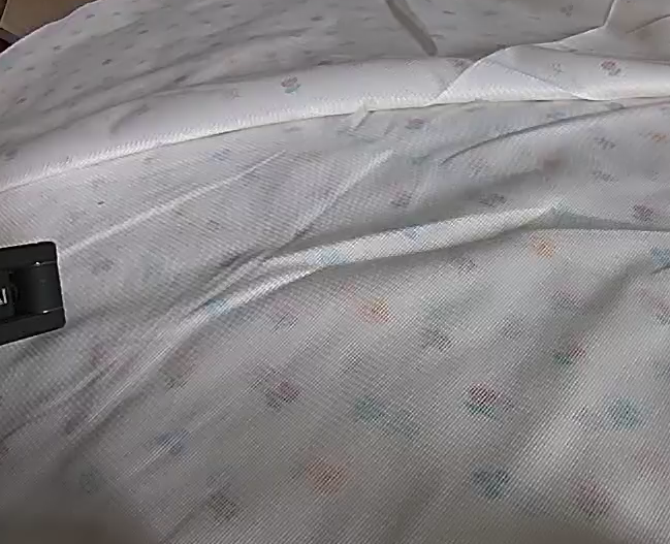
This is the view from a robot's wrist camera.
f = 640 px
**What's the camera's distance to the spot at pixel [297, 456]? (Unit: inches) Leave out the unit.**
5.3

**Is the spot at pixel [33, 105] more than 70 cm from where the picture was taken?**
No.

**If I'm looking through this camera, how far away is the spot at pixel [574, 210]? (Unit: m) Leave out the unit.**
0.182

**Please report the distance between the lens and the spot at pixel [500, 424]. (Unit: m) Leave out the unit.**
0.131

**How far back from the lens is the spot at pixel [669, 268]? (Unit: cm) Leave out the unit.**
15.8

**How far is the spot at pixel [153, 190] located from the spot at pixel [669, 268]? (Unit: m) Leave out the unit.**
0.176

